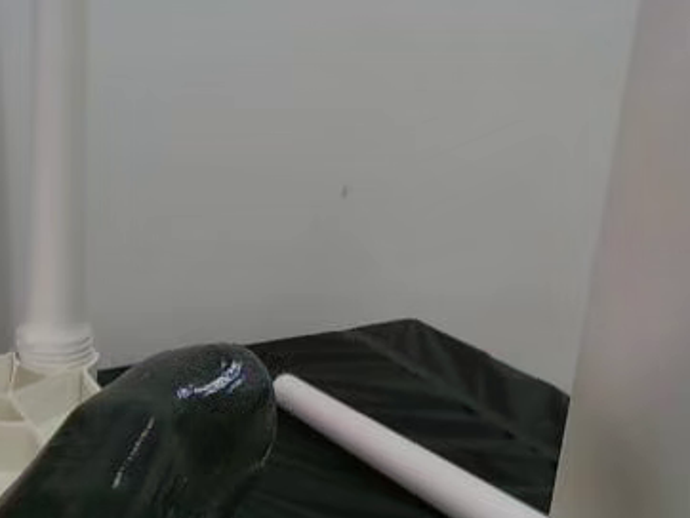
Q1. the spot at pixel (532, 18) further from lens than the spot at pixel (374, 461)
A1. yes

Q2. the spot at pixel (567, 486) further from lens than the spot at pixel (31, 233)
A2. no

Q3. Where along the depth axis is the spot at pixel (635, 360), counting from the camera?
A3. roughly 0.119 m

Q4. How far do you reckon the spot at pixel (374, 461) is from the spot at pixel (532, 18)?
A4. roughly 0.534 m

Q5. How far is the spot at pixel (645, 318) to the spot at pixel (635, 360)?
A5. roughly 0.007 m

Q6. What distance separates the spot at pixel (645, 318) from the camera?
A6. roughly 0.118 m

